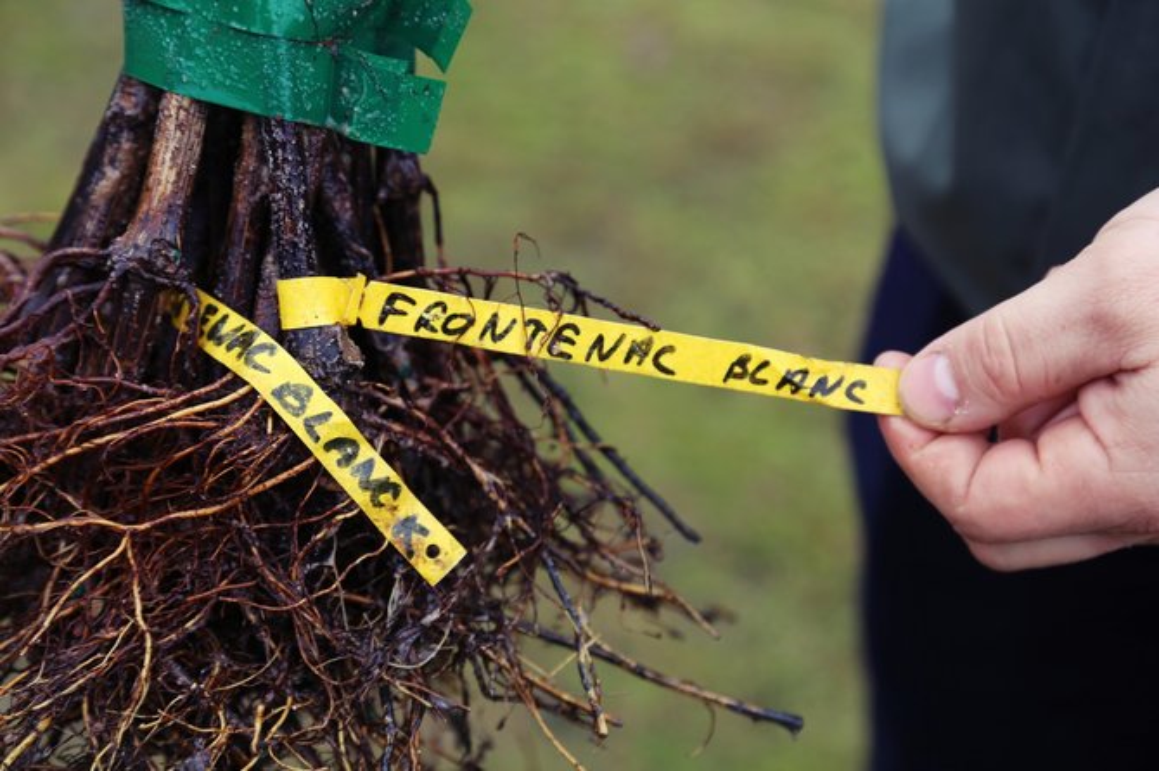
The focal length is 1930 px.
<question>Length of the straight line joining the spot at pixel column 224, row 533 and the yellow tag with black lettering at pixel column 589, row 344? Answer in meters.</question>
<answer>0.093</answer>
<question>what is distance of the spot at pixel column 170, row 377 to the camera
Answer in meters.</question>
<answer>0.432</answer>
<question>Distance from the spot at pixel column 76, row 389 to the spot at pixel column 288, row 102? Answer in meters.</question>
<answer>0.082</answer>
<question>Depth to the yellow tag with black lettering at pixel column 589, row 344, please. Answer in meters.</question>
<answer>0.447</answer>
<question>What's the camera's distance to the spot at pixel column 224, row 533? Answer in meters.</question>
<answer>0.428</answer>
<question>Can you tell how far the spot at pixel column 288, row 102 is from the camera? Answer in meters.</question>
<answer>0.417</answer>
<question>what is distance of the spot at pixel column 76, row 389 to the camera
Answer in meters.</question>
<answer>0.434</answer>
